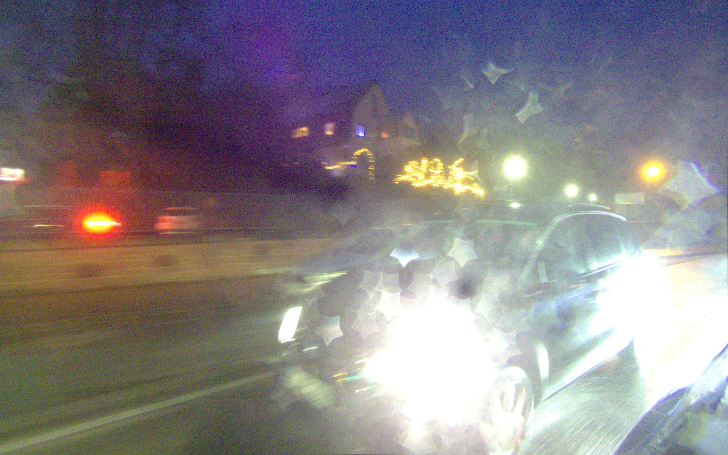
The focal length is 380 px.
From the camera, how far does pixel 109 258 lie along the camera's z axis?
8020 millimetres

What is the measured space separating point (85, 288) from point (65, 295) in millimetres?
401

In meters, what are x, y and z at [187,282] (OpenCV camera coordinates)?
(-3.97, 1.33, 8.72)

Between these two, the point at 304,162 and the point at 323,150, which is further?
the point at 323,150

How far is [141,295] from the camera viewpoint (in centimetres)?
826

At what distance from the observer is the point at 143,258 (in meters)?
8.43

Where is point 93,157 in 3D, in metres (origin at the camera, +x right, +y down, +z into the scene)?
(-13.79, -3.31, 19.57)

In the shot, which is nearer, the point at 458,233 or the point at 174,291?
the point at 458,233

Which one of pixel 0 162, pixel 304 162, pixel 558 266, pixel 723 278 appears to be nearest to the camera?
pixel 558 266

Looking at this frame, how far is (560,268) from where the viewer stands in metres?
3.75

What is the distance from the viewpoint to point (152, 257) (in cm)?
854

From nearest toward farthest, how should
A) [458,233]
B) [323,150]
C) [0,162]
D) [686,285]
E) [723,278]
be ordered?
[458,233] < [686,285] < [723,278] < [323,150] < [0,162]

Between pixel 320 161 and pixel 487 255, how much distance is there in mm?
23114

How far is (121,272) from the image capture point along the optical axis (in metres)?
8.16

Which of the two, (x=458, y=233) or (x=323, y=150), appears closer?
(x=458, y=233)

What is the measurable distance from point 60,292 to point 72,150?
80.0 feet

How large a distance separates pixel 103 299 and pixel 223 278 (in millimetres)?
2460

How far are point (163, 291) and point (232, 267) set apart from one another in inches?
76.0

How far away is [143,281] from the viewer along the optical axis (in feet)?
27.5

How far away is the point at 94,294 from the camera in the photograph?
7542 millimetres

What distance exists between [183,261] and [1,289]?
316 centimetres

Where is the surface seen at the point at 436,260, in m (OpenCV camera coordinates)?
(0.93, 0.43, 4.54)

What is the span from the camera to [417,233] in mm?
3976
